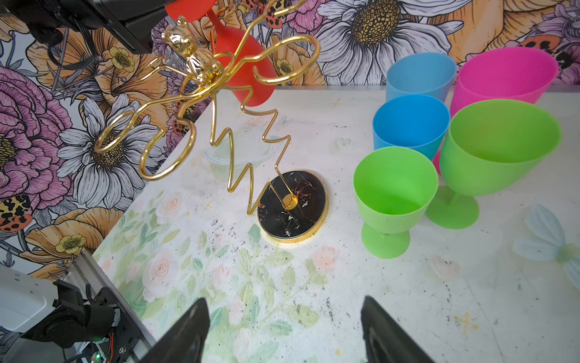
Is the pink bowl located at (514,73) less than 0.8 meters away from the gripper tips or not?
Yes.
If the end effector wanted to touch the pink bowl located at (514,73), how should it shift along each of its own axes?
Right by 0.296 meters, up by 0.097 meters and forward by 0.230 meters.
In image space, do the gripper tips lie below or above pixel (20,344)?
Above.
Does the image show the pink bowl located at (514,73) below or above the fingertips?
Above.
